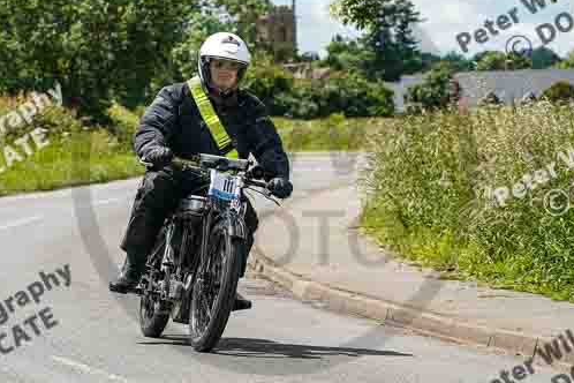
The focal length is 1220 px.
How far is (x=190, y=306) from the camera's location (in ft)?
30.0

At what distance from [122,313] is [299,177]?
22.2m

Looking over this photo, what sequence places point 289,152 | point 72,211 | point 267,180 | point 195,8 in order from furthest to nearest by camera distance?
point 195,8 > point 289,152 > point 72,211 > point 267,180

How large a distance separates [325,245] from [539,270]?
16.3 feet

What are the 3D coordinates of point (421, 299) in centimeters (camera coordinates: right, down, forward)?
(127, 102, 1160)

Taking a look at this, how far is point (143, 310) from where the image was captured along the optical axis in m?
9.86

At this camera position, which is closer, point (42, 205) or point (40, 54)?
point (42, 205)

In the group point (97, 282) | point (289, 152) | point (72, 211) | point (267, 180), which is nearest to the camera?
point (267, 180)

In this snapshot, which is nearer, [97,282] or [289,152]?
[97,282]

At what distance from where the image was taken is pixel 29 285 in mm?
13193

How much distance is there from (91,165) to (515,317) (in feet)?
81.4

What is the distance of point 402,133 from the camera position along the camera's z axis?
689 inches

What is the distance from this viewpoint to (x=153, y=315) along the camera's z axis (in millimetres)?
9584

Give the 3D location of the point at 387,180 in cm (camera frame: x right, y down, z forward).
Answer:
(142, -15, 1722)

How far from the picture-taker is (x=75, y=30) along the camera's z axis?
51.1 meters

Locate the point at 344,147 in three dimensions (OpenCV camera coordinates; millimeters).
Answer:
(2566, -1997, 54905)

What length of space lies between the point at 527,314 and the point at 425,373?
2.37 metres

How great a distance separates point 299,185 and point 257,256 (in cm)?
1422

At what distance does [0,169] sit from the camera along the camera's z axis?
1203 inches

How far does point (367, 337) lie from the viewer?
10248 millimetres

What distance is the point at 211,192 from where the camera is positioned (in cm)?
865

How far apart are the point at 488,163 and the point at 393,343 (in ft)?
15.0

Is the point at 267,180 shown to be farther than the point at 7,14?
No
